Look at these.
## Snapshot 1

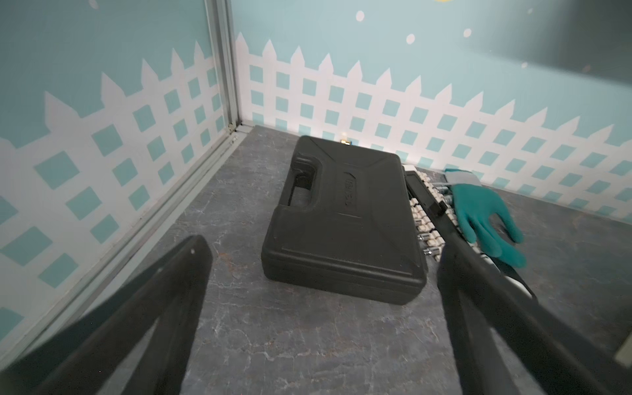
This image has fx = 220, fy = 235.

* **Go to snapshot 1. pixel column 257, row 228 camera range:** 15.6 inches
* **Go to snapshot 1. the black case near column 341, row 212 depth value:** 12.0 inches
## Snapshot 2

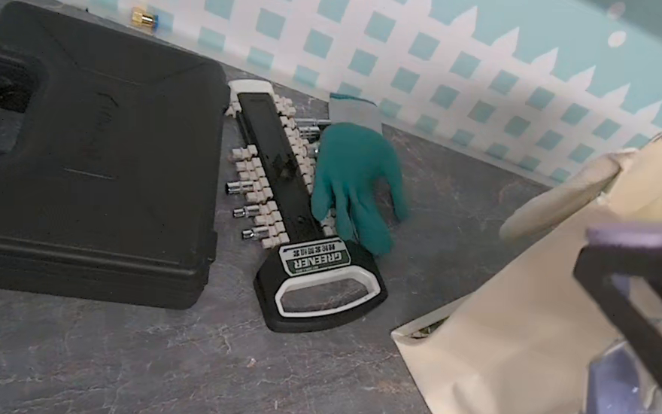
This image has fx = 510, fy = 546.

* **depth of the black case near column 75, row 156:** 15.5 inches
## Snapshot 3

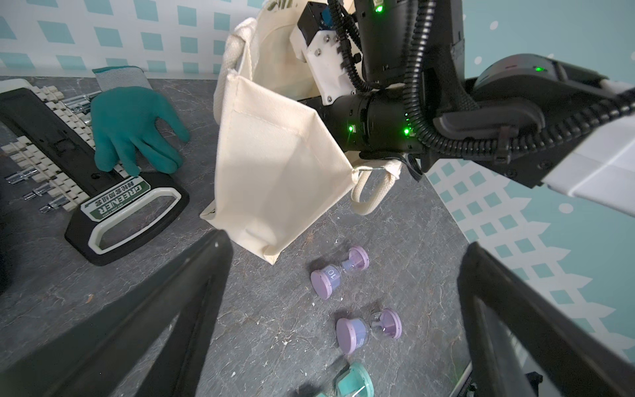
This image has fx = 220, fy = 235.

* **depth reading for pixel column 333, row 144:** 6.1 inches
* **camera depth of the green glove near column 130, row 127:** 12.5 inches
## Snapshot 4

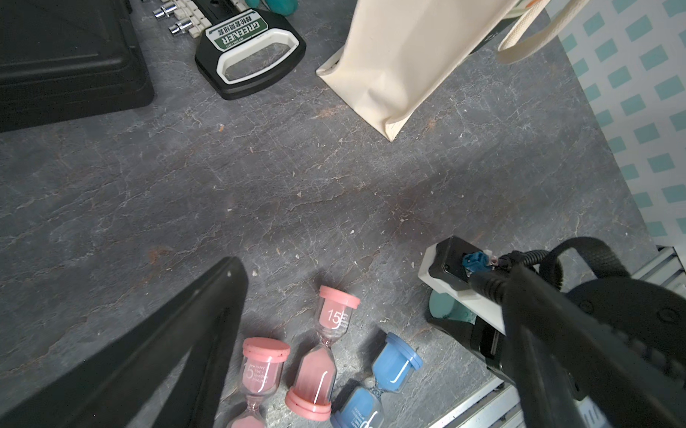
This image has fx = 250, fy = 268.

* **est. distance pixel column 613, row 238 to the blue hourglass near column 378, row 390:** 20.5 inches
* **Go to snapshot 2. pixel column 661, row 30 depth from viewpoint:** 22.3 inches
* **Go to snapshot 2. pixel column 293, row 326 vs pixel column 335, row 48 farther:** Pixel column 335, row 48
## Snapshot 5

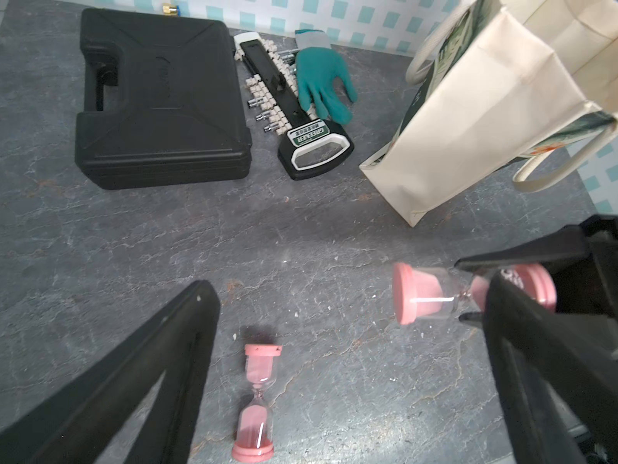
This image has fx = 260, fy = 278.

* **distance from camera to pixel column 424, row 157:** 12.8 inches
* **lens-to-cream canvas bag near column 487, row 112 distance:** 9.8 inches
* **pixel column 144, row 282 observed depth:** 13.2 inches
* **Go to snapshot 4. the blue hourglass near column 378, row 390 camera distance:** 10.9 inches
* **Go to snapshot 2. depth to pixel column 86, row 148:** 15.9 inches
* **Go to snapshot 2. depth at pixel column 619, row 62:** 23.3 inches
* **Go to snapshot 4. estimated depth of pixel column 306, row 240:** 12.1 inches
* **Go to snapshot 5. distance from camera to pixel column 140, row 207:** 14.5 inches
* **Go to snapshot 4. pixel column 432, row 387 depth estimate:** 11.9 inches
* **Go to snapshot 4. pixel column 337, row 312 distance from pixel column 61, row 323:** 9.4 inches
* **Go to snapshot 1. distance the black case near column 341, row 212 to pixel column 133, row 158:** 12.3 inches
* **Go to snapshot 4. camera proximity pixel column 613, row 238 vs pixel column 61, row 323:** Pixel column 61, row 323
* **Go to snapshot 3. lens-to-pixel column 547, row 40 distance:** 17.4 inches
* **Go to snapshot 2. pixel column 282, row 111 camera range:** 23.2 inches
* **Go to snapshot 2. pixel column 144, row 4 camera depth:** 23.3 inches
